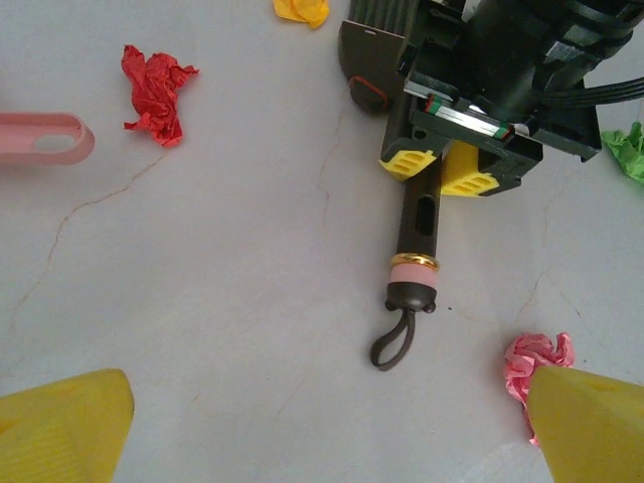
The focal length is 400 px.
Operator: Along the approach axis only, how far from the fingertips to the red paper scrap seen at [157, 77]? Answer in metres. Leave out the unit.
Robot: 0.195
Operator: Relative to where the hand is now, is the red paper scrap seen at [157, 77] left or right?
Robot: left
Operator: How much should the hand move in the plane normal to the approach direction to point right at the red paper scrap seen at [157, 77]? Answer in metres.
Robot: left 0.106, up 0.057
